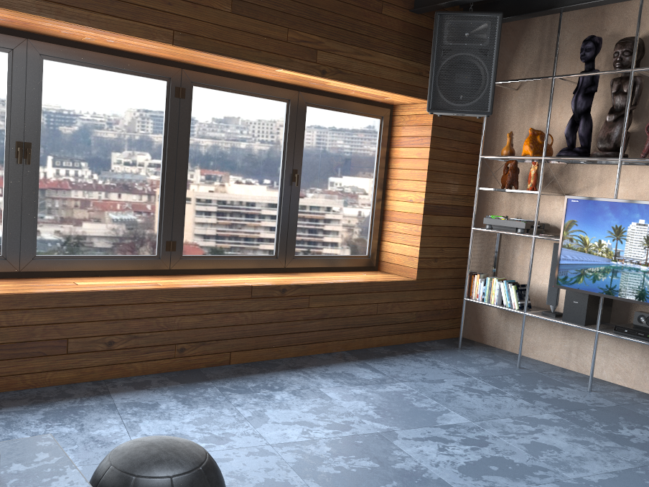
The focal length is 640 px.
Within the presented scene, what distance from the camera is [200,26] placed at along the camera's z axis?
378 cm

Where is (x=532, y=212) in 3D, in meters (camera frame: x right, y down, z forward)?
(1.66, -0.24, 5.12)

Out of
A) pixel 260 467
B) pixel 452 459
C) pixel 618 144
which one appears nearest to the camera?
pixel 260 467

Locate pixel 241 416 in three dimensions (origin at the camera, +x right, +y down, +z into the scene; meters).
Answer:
(-0.43, 0.90, 3.30)

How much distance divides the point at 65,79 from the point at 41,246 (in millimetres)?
1013

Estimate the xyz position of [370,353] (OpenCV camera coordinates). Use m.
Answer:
(0.35, 0.83, 4.82)

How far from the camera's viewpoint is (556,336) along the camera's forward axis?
4.94 m

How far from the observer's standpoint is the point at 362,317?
16.0 feet

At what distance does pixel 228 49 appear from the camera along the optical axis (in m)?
3.91

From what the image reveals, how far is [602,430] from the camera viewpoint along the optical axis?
3.58 meters

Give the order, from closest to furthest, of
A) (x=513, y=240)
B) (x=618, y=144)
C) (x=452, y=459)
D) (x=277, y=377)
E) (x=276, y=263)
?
(x=452, y=459) → (x=277, y=377) → (x=618, y=144) → (x=276, y=263) → (x=513, y=240)

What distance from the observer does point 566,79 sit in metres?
4.91

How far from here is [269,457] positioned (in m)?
2.84

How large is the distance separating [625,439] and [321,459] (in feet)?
5.74

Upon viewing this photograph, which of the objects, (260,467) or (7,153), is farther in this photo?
(7,153)

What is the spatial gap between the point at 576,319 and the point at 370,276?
1558 millimetres

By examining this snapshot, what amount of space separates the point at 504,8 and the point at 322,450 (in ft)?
11.7

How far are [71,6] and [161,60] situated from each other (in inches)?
33.4

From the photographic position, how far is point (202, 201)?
4444mm

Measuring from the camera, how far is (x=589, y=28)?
4772 millimetres

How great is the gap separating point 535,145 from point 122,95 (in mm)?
2939

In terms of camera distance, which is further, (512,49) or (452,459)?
(512,49)
